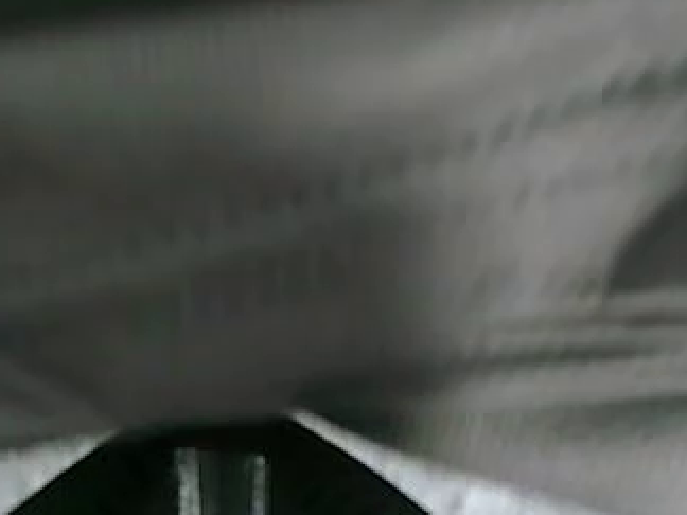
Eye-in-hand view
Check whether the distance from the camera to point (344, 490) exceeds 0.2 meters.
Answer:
No.
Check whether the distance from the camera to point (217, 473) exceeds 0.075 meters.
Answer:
Yes.
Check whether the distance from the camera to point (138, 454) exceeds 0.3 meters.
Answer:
No.
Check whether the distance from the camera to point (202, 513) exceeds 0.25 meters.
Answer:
No.
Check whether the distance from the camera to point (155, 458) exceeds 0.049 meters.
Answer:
Yes.
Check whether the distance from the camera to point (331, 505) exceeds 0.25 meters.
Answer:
No.
